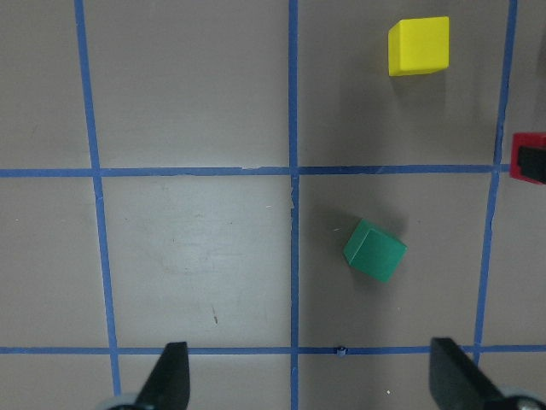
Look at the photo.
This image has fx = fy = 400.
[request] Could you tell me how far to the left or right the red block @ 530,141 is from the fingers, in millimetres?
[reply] right by 246 mm
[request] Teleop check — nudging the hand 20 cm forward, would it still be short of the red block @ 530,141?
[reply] yes
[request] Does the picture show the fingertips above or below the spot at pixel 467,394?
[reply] above
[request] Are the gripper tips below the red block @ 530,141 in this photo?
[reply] yes
